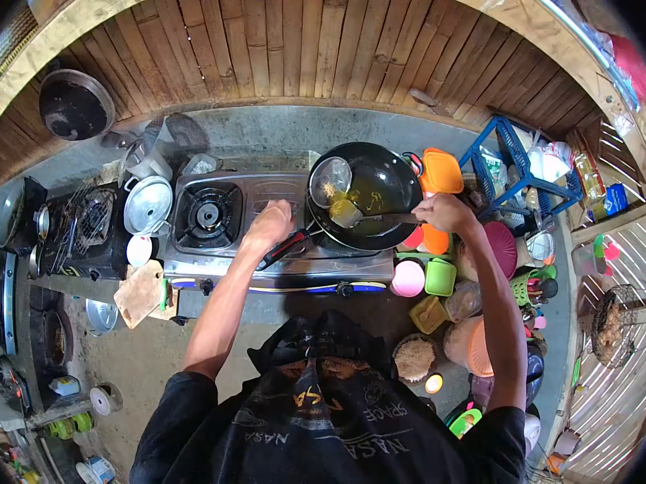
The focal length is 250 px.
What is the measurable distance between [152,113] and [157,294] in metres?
0.603

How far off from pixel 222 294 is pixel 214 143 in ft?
2.092

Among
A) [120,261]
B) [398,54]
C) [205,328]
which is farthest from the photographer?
[120,261]

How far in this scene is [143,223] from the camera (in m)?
0.668

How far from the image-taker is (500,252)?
0.689 m

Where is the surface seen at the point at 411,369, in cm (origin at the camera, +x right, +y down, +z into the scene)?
(30.2, 42.2, 71.5)

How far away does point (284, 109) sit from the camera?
2.129 feet

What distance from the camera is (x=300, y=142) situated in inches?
32.12

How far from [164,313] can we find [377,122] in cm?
93.3

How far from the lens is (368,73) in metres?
0.526

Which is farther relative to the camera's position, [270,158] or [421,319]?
[270,158]

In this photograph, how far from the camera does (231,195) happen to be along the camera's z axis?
2.320ft

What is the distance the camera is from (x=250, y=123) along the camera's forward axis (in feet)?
2.292

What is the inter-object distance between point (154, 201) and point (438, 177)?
962mm

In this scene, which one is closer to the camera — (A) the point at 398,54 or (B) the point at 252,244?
(B) the point at 252,244

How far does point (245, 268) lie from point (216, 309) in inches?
3.19

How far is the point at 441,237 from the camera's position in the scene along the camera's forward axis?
76.6 cm

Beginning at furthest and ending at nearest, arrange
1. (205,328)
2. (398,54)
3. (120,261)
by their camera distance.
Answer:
1. (120,261)
2. (398,54)
3. (205,328)

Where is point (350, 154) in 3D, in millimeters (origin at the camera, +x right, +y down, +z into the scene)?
(77, -245, 663)

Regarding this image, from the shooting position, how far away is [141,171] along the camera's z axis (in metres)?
0.642

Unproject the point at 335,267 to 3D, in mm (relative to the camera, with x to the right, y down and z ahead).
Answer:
(36, 70, 690)

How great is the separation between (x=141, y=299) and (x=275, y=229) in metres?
0.646

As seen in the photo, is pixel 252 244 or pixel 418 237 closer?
pixel 252 244
